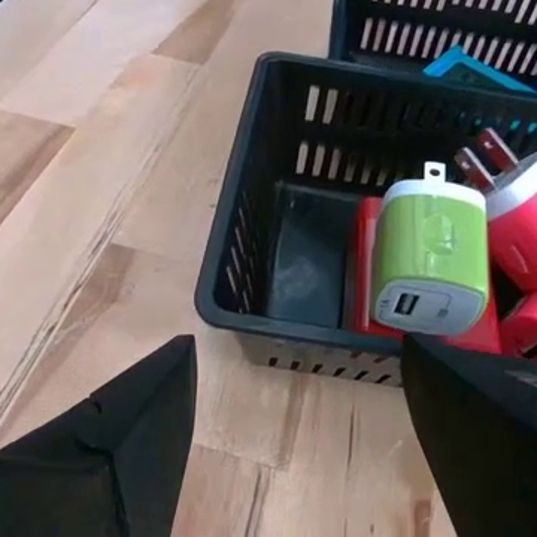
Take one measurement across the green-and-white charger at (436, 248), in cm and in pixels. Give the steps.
Physical size: about 2.8 cm
Edges: (375, 245), (487, 251)
Size in the image = sqrt((487 - 375)^2 + (251 - 245)^2) = 112 px
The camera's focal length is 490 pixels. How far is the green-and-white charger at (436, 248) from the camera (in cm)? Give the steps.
Depth = focal length * physical size / size in the image = 490 * 2.8 / 112 = 12.2 cm
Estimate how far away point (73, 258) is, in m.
0.182
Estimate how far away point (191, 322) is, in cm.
17.2
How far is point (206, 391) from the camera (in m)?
0.158
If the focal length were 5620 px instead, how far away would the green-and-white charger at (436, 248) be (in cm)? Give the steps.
Depth = focal length * physical size / size in the image = 5620 * 2.8 / 112 = 140.5 cm
